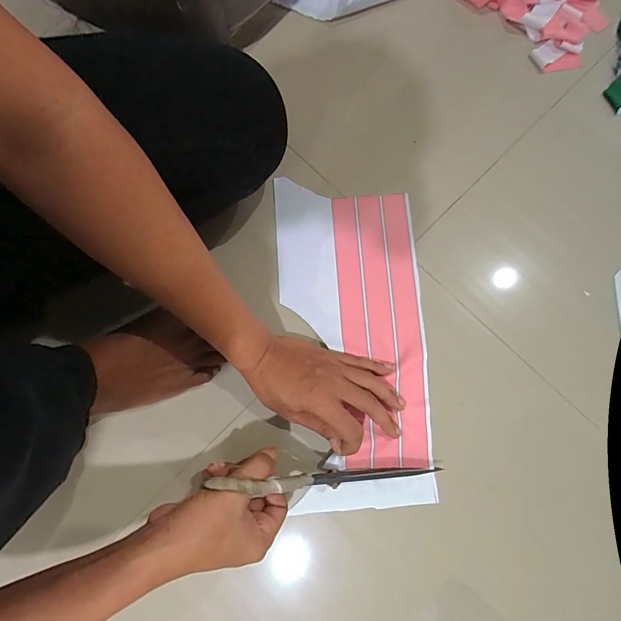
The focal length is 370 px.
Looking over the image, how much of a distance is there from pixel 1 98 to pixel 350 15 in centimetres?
52.1

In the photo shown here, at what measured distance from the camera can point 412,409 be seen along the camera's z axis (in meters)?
0.417

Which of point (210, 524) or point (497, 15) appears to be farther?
point (497, 15)

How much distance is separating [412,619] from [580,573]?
184 mm

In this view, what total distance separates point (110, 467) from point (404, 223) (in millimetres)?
456

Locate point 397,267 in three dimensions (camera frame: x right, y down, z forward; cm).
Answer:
(11.2, -5.3, 46.1)

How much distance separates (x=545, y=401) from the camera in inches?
15.84

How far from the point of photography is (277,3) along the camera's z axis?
574 millimetres

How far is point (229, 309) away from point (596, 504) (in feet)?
1.468

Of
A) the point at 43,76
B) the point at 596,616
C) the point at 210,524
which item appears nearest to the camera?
the point at 43,76

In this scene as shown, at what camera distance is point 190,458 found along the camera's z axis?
0.425m

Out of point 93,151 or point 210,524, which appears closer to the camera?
point 93,151

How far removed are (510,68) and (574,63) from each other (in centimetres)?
8.7

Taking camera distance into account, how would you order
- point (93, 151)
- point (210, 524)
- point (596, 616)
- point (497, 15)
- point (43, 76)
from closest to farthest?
1. point (43, 76)
2. point (93, 151)
3. point (210, 524)
4. point (596, 616)
5. point (497, 15)

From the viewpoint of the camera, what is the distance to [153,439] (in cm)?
43.2

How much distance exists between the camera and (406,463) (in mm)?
404

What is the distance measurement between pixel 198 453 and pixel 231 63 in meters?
0.430

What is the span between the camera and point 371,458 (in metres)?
0.408

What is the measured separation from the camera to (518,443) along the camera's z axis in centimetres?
40.1

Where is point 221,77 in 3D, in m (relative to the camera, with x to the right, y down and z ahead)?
(-0.099, -0.260, 0.422)

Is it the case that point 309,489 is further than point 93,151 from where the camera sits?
Yes

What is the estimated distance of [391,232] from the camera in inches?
18.40

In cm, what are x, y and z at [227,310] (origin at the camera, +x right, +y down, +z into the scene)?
(-7.7, 0.0, 35.0)
